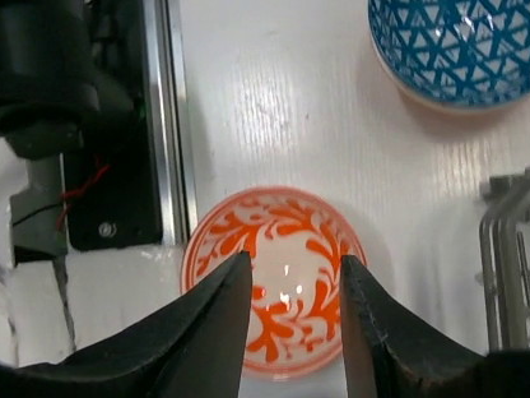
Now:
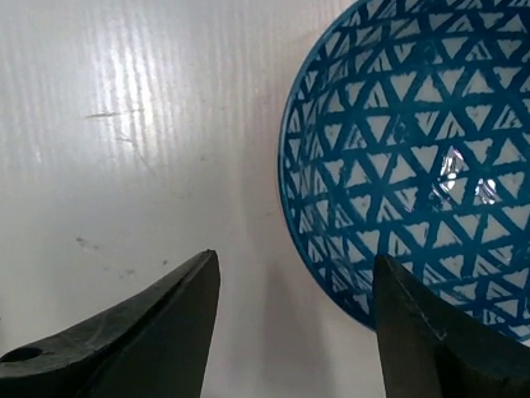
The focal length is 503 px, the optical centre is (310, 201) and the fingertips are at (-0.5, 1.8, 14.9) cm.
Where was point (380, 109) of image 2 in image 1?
[433, 2]
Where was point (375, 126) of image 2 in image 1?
[430, 13]
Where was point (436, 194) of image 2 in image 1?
[472, 52]
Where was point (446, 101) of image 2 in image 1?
out of view
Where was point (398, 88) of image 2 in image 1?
out of view
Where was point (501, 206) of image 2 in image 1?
[514, 51]
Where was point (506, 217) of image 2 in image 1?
[516, 56]
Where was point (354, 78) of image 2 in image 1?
out of view
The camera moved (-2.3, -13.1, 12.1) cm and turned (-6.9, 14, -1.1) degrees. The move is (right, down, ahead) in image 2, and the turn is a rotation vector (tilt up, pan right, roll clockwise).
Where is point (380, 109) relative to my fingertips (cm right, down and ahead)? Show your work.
Same point in image 1: (433, 2)
Lens distortion: small
Without the rotation = (433, 2) rotated by (6.9, -14, 1.1) degrees = (315, -63)
Parallax in y = -63 - 109 = -172 px
Pixels from centre = -63 - 201 = -264 px
Depth = (focal length · move down - pixels from centre · move ahead) / parallax = (503 · (-13.1) - (-264) · 12.1) / (-172) = (-6589.3 - (-3194.4)) / (-172) = -3394.9 / (-172) = 19.7 cm
Right of the camera = (x - centre x) · depth / focal length = (380 - 310) · 19.7 / 503 = 2.7 cm
Down from the camera = (y - centre y) · depth / focal length = (109 - 201) · 19.7 / 503 = -3.6 cm
From the fingertips = (right, down, depth) - fingertips = (2.7, -3.6, 19.7) - (-0.5, 1.8, 14.9) = (3.2, -5.4, 4.8) cm
Between the fingers? no
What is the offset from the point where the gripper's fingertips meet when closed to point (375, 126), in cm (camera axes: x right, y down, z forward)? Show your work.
Same point in image 1: (430, 13)
Lens distortion: small
Without the rotation = (430, 13) rotated by (6.9, -14, 1.1) degrees = (312, -52)
Parallax in y = -52 - 126 = -178 px
Pixels from centre = -52 - 201 = -253 px
Depth = (focal length · move down - pixels from centre · move ahead) / parallax = (503 · (-13.1) - (-253) · 12.1) / (-178) = (-6589.3 - (-3061.3)) / (-178) = -3528 / (-178) = 19.8 cm
Right of the camera = (x - centre x) · depth / focal length = (375 - 310) · 19.8 / 503 = 2.6 cm
Down from the camera = (y - centre y) · depth / focal length = (126 - 201) · 19.8 / 503 = -3.0 cm
From the fingertips = (right, down, depth) - fingertips = (2.6, -3.0, 19.8) - (-0.5, 1.8, 14.9) = (3.1, -4.8, 4.9) cm
Between the fingers? no
